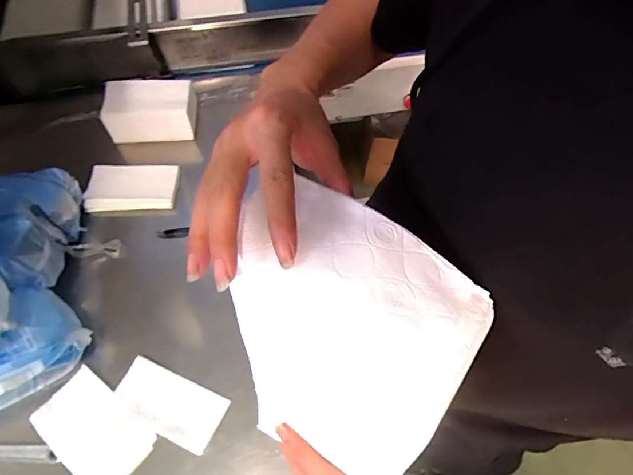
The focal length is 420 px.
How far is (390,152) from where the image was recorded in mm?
1790

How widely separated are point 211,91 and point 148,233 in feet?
1.212

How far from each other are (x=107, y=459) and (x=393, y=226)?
21.20 inches

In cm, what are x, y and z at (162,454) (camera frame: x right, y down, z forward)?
(-21.0, 29.7, 56.8)

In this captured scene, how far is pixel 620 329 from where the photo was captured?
189 millimetres

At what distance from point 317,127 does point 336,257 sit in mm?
96

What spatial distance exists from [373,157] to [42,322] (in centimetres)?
144.1

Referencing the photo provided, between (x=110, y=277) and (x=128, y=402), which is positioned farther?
(x=110, y=277)

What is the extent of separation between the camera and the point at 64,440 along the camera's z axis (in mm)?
561

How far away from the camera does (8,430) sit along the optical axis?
2.182ft

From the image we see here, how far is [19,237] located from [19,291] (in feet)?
0.254

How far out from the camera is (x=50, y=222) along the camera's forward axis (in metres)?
0.641

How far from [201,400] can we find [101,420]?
133 mm

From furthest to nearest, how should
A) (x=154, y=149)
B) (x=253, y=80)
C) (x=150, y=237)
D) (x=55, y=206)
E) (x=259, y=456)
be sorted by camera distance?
1. (x=253, y=80)
2. (x=154, y=149)
3. (x=150, y=237)
4. (x=55, y=206)
5. (x=259, y=456)

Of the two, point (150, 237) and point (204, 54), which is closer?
point (150, 237)

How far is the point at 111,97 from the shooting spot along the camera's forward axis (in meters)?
0.782

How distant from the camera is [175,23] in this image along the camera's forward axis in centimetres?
88.9

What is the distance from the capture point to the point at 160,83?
31.10 inches

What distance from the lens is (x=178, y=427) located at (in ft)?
1.899

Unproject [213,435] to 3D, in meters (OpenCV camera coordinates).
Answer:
(-0.144, 0.277, 0.581)

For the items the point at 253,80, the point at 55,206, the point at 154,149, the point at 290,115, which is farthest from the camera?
the point at 253,80

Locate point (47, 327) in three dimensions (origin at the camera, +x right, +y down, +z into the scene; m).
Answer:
(-0.368, 0.123, 0.567)

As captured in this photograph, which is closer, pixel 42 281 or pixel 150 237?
pixel 42 281
